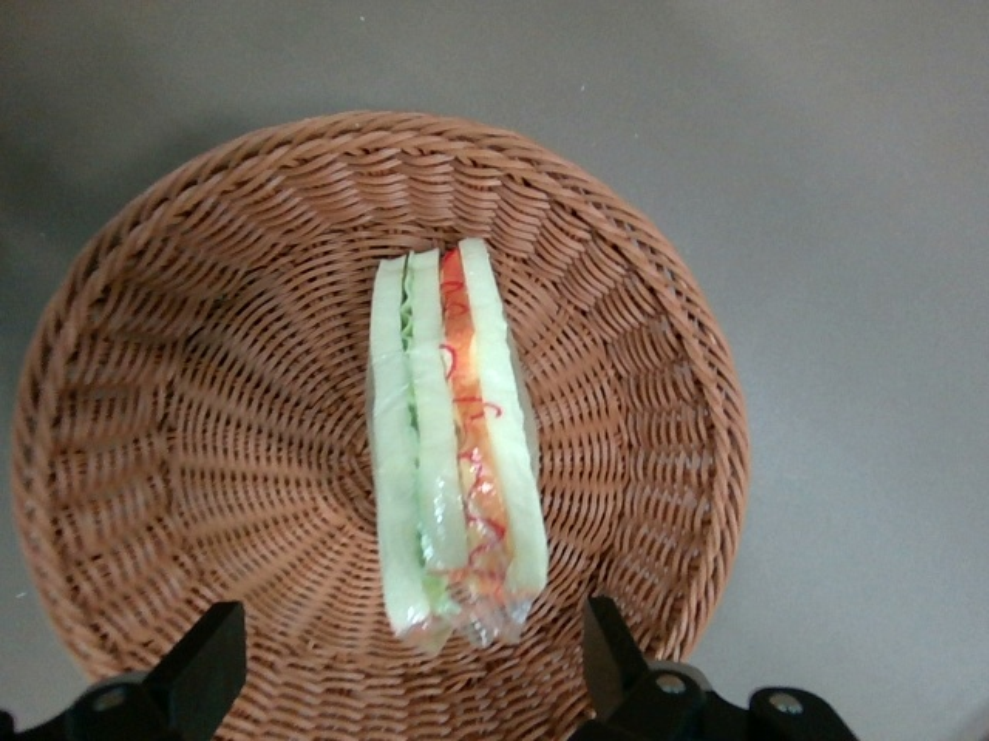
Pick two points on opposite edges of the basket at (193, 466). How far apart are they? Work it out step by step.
True span: about 28.5 cm
Edges: (14, 426), (744, 426)
Span in pixels = 744 - 14 = 730 px
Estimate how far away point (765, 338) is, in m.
0.30
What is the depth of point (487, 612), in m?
0.18
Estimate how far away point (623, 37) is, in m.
0.28
